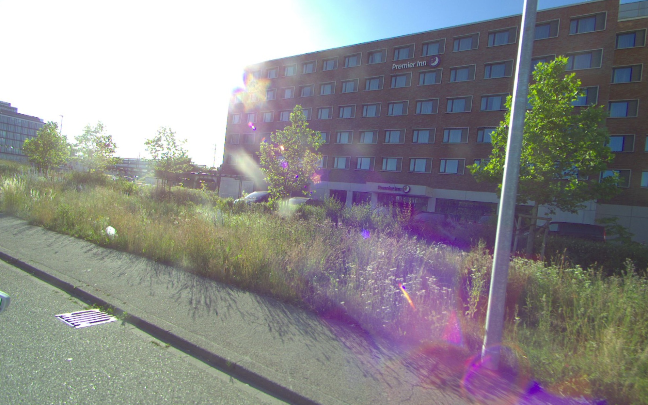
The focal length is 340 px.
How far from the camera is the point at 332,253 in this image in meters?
6.76

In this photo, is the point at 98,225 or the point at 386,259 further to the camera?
the point at 98,225

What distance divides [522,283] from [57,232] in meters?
10.9

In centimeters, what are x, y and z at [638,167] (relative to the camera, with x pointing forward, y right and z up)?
(2925, 2744, 296)

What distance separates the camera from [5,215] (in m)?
10.5

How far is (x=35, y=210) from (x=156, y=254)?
543 cm

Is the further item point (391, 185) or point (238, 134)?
point (238, 134)

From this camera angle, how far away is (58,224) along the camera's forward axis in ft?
30.6

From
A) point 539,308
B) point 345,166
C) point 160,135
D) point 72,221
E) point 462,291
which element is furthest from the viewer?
point 345,166

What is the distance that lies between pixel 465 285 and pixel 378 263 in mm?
2037

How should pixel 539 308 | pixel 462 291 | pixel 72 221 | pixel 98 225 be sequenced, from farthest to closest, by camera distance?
pixel 72 221
pixel 98 225
pixel 462 291
pixel 539 308

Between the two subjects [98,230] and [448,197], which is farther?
[448,197]

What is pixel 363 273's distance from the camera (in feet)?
18.9

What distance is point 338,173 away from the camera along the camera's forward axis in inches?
1619

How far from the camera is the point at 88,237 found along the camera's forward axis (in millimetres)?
8104

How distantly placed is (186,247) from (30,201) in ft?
25.3

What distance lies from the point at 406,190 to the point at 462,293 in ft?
91.6

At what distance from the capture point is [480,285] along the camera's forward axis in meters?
5.43

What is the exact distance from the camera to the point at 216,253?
23.4ft

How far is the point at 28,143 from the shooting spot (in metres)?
31.6

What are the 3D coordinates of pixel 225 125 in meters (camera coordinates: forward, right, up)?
(52.12, -15.04, 11.38)

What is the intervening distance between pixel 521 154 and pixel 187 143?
857 inches

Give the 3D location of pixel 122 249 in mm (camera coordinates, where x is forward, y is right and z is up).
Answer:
(7306, -4389, -984)
